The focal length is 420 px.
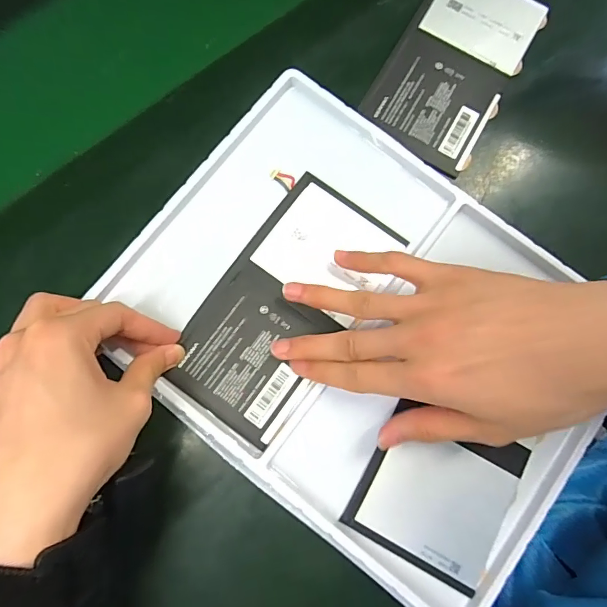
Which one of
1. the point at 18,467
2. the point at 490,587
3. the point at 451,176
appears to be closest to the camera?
the point at 18,467

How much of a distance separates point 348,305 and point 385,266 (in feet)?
0.105

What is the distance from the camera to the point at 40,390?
0.644ft

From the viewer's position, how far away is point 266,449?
0.917 feet

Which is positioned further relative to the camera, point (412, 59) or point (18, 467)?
point (412, 59)

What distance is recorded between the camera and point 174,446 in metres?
0.285

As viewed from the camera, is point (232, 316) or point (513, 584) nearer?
point (232, 316)

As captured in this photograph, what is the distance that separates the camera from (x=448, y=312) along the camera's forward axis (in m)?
0.223

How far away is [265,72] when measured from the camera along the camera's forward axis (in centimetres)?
32.2

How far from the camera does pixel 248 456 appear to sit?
10.79 inches

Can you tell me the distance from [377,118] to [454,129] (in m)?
0.059

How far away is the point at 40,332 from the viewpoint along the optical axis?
205 mm

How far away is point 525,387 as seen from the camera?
204mm

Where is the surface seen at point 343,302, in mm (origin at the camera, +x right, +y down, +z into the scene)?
(24, -1, 256)

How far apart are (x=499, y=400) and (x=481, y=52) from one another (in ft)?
0.894

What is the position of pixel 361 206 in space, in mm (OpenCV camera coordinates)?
(42, -72, 308)

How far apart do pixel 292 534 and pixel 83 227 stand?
24.8cm

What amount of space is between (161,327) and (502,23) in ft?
1.148

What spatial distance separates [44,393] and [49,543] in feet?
0.202

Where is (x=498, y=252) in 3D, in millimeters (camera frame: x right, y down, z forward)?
(140, -37, 300)

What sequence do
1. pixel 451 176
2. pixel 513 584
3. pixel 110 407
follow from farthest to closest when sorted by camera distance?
1. pixel 513 584
2. pixel 451 176
3. pixel 110 407

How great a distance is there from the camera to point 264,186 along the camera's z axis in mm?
302

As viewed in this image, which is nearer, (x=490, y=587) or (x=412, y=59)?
(x=490, y=587)
